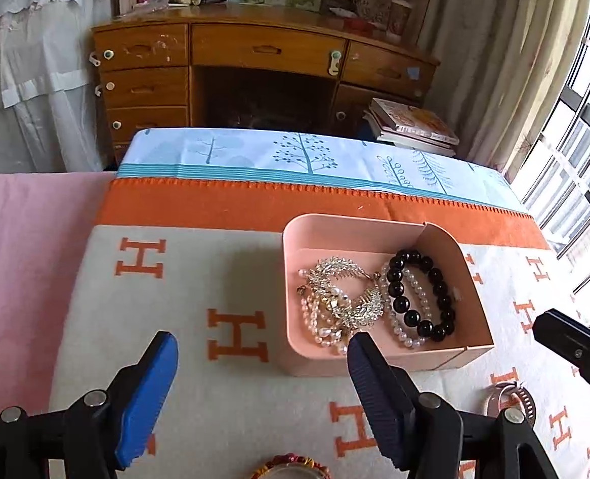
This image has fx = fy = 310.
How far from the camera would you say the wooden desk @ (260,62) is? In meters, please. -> 0.900 meters
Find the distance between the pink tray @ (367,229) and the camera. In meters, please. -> 0.288 meters
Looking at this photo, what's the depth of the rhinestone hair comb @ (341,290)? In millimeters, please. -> 274 millimeters
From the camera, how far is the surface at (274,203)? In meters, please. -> 0.337 meters
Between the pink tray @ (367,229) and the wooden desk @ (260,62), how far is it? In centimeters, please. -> 85.2 centimeters
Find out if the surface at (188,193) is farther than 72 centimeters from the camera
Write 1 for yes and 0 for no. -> 0
